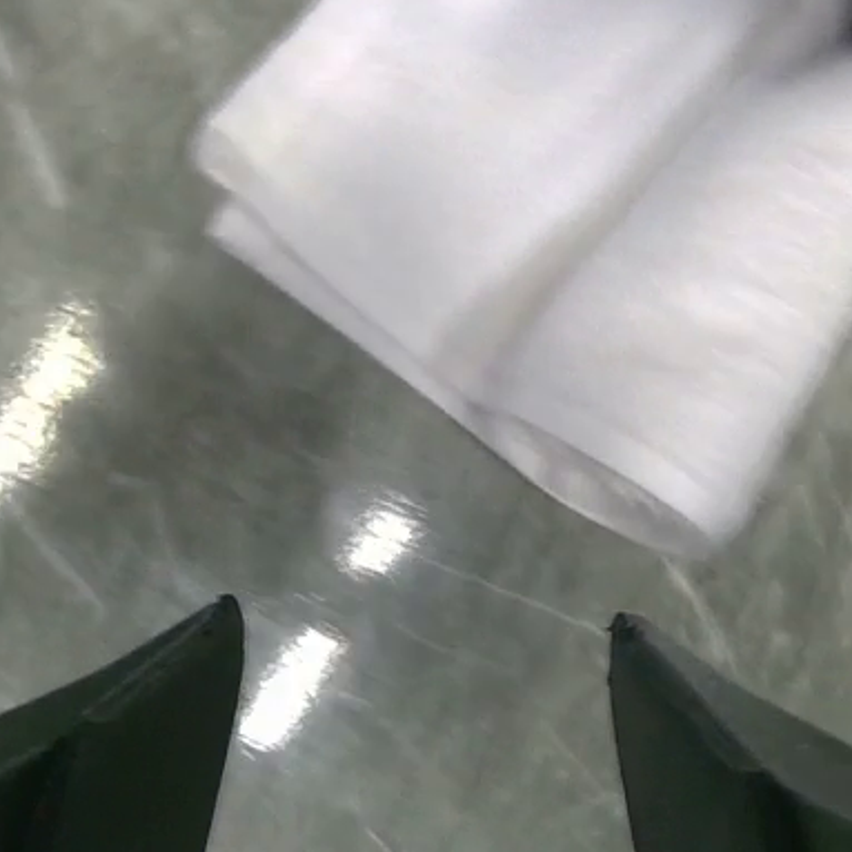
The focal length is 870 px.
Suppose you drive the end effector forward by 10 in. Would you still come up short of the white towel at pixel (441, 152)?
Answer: no
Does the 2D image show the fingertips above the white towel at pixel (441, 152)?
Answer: no
